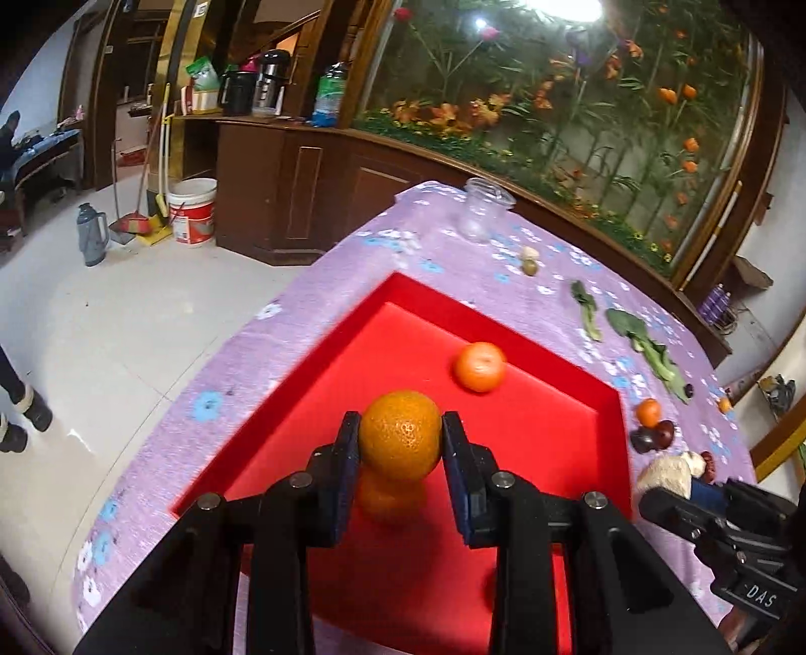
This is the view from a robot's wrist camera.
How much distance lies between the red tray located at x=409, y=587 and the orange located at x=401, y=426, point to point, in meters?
0.10 meters
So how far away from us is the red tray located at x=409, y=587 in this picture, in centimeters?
12 centimeters
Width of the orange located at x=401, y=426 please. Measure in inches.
1 inch
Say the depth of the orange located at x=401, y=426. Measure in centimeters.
10 centimeters
